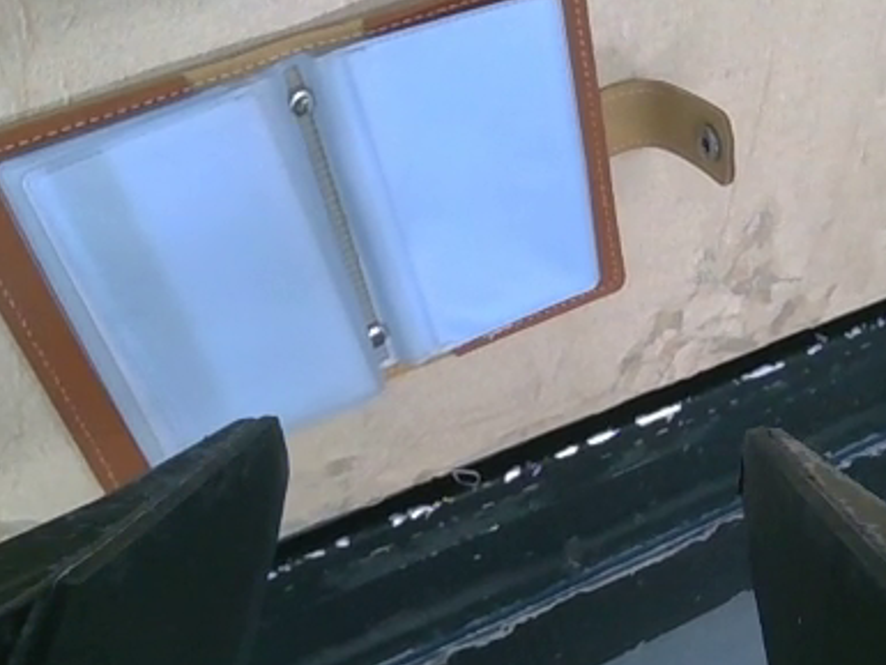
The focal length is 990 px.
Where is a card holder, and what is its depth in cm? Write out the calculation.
Location: (272, 226)
Edge pixels: (8, 323), (694, 97)
Size in pixels = sqrt((694 - 8)**2 + (323 - 97)**2) = 722 px
Real size ~ 18.2 cm
Depth = focal length * real size / size in pixels = 990 * 18.2 / 722 = 25.0 cm
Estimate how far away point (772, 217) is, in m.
0.338
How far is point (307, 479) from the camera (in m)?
0.294
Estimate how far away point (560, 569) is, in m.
0.361
